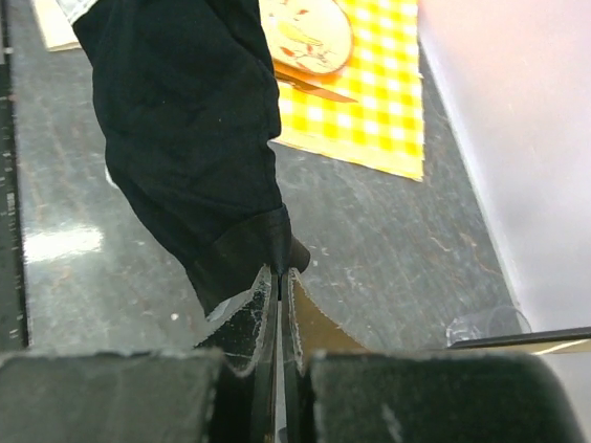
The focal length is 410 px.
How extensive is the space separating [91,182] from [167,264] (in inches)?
5.39

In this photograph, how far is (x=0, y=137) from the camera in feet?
1.547

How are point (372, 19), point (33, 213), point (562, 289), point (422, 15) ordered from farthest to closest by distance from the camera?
point (422, 15) → point (372, 19) → point (562, 289) → point (33, 213)

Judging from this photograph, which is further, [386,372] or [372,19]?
[372,19]

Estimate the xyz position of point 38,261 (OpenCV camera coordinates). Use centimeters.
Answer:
(-28.8, 4.5, 44.9)

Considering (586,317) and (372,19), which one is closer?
(586,317)

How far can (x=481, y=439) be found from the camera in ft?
0.100

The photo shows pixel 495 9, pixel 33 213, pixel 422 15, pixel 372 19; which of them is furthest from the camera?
pixel 422 15

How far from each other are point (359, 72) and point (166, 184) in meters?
0.620

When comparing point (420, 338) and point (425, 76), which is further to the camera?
point (425, 76)

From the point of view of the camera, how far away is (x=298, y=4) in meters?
0.711

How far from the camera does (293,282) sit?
128 millimetres

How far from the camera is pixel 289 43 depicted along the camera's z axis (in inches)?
26.62

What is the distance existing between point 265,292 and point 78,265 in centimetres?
42.2

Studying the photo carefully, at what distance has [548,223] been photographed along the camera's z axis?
26.10 inches

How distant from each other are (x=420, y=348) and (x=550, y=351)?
187 millimetres

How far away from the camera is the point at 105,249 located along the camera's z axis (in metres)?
0.479

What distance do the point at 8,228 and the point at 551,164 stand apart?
2.480 feet

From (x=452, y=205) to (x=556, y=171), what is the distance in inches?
6.39

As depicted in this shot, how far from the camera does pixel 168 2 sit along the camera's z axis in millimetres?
162

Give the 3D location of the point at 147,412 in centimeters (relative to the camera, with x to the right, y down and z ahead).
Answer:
(-1.2, 1.5, 3.1)

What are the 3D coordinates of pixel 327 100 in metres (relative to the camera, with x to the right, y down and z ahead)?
(0.052, -0.200, 0.677)

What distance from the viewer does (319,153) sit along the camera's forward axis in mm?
637
